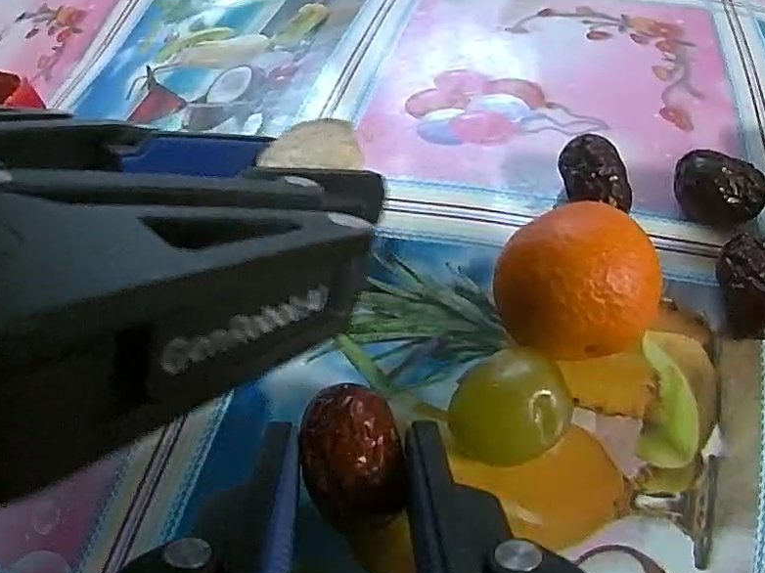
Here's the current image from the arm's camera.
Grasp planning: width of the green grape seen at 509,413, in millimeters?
About 23 mm.
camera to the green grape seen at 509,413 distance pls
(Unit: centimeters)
About 10 cm.
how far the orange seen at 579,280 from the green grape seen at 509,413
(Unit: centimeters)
About 3 cm.
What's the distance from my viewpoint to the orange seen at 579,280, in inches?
About 4 in.
